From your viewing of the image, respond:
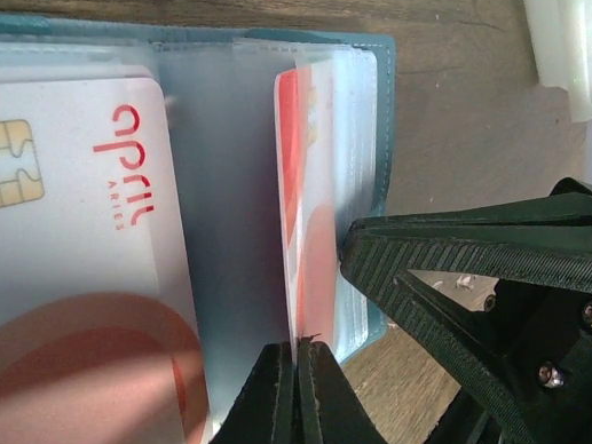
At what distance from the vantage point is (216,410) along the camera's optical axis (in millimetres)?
107

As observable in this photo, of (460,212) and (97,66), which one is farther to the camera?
(460,212)

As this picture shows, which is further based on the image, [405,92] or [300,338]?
[405,92]

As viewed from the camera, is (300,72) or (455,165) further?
(455,165)

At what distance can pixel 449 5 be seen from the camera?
0.19 metres

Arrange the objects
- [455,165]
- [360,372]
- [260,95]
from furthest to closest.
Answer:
[455,165], [360,372], [260,95]

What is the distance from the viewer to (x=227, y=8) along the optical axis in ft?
0.33

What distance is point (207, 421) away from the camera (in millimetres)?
98

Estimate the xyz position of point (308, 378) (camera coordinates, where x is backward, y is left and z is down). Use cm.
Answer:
(-7.6, -0.2, 2.6)

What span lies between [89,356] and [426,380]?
184 millimetres

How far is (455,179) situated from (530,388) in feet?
0.38

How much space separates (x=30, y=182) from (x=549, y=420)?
135 millimetres

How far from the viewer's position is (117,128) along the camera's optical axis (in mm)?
73

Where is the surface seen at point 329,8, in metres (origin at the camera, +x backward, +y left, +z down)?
(-0.129, -0.010, -0.062)

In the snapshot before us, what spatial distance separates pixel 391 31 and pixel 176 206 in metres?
0.11

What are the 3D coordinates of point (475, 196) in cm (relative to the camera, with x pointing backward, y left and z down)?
(-24.4, -9.8, -1.4)

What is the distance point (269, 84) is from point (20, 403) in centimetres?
7.4

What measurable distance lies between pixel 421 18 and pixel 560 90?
0.28 m

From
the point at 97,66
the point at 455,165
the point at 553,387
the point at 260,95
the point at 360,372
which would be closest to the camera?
the point at 97,66

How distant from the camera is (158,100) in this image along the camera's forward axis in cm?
7.8

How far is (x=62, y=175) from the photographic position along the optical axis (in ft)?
0.22

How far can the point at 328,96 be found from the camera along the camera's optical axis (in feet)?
0.37

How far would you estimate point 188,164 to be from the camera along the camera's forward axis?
9.1cm
